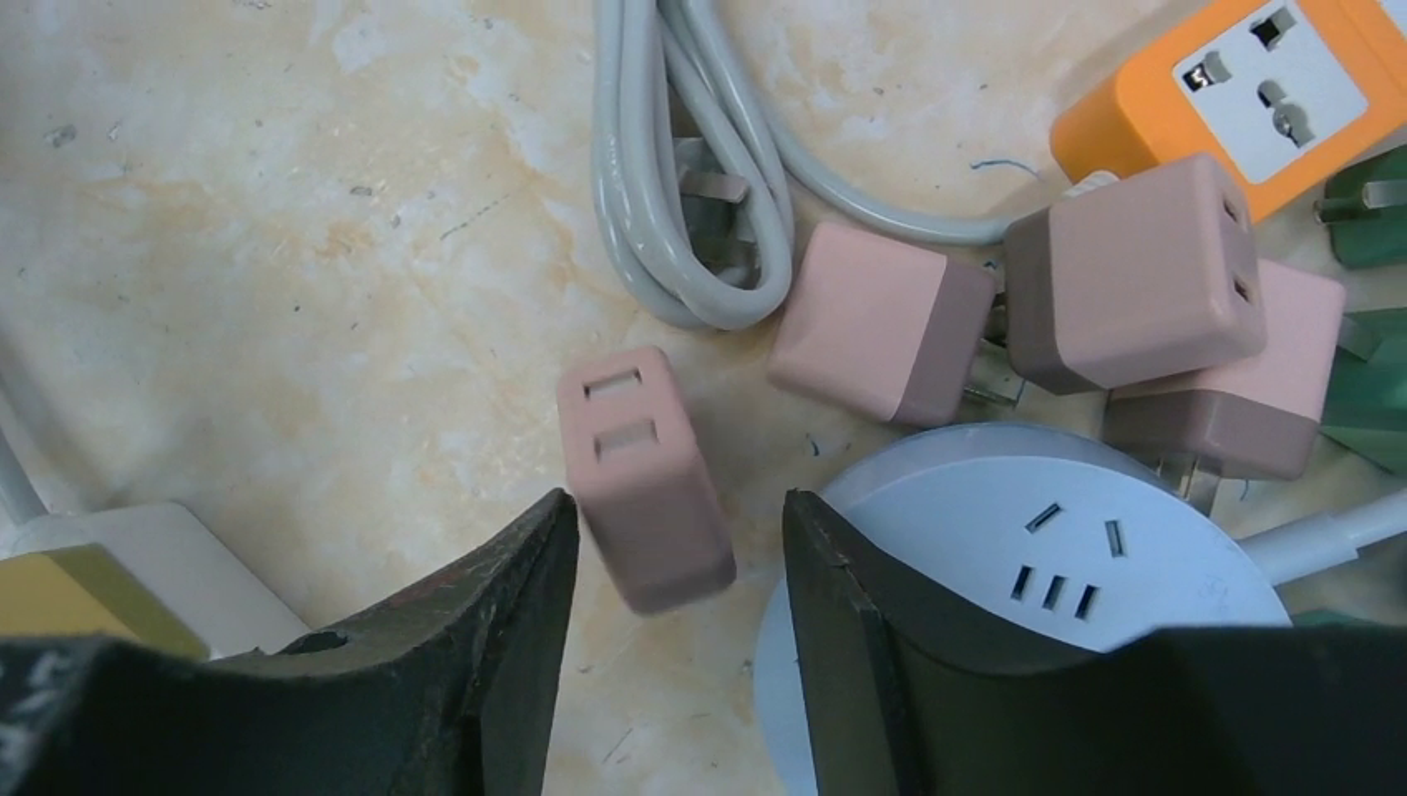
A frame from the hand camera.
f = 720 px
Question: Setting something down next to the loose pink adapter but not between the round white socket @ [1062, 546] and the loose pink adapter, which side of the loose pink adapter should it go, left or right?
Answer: Left.

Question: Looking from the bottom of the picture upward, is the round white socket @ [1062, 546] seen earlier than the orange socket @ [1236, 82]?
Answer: Yes.

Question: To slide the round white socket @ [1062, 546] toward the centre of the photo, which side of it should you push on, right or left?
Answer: Right.

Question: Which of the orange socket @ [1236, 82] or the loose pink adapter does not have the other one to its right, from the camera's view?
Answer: The orange socket.

